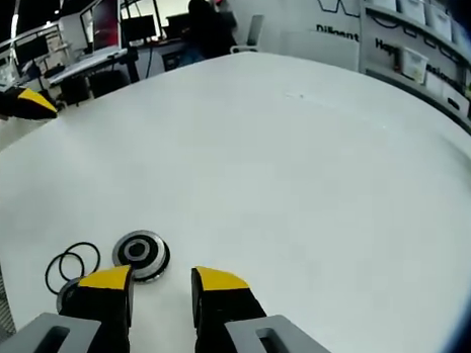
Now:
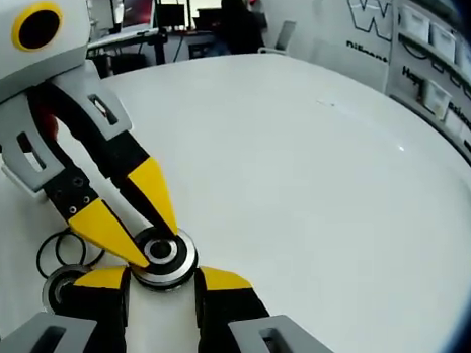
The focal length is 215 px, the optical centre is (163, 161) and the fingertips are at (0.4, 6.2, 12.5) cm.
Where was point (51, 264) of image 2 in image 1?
[58, 282]
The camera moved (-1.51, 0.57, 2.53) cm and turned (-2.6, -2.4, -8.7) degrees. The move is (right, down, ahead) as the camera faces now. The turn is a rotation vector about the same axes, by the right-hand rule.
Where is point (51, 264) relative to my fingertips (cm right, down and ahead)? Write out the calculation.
Match in image 1: (58, 282)
Lens distortion: too large to triangulate
Estimated depth: about 13.4 cm
Right of the camera: about -8.6 cm
Down from the camera: about 7.8 cm
From the fingertips = (right, down, depth) - fingertips = (-8.6, 7.8, 13.4) - (0.4, 6.2, 12.5) = (-9.0, 1.6, 0.9) cm
Would the fingertips close on that exact spot? no
